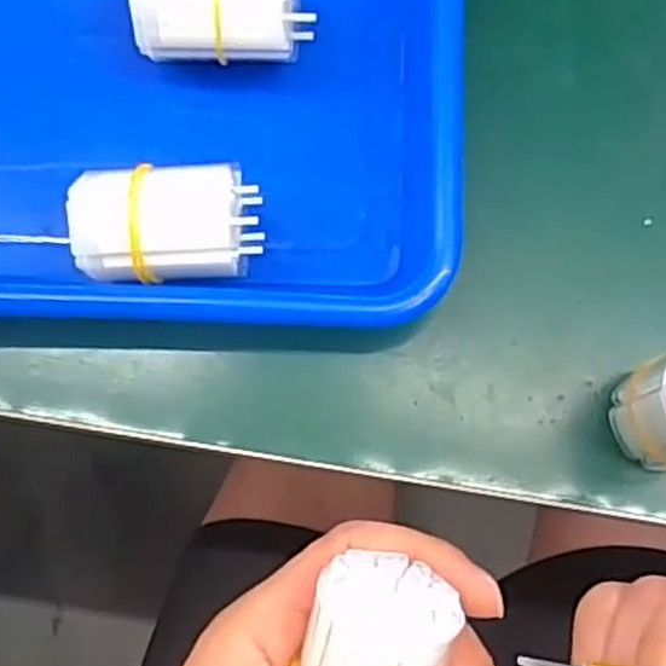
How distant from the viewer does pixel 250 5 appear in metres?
0.322

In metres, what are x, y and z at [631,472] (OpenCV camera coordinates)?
(0.111, 0.053, 0.325)

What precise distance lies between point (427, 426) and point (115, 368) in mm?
121

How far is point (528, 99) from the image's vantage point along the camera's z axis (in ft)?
1.172

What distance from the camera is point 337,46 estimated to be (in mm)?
359

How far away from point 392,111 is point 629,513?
0.583 feet

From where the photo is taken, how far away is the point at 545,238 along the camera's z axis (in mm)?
344

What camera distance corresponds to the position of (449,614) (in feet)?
0.719

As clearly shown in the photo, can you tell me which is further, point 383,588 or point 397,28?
point 397,28

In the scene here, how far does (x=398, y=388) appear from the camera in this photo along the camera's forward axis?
333mm

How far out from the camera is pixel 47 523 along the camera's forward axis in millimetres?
1027

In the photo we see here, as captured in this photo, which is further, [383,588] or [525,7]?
[525,7]

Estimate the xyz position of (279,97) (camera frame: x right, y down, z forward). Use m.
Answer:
(-0.021, -0.093, 0.357)

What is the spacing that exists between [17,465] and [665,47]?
884mm

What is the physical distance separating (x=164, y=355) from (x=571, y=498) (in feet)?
0.533

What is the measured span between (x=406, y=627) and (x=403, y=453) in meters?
0.115

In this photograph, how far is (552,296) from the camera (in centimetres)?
33.8

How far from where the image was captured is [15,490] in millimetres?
1026

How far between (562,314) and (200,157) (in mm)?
155

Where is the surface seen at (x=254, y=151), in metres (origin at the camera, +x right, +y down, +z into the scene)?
(-0.031, -0.070, 0.351)
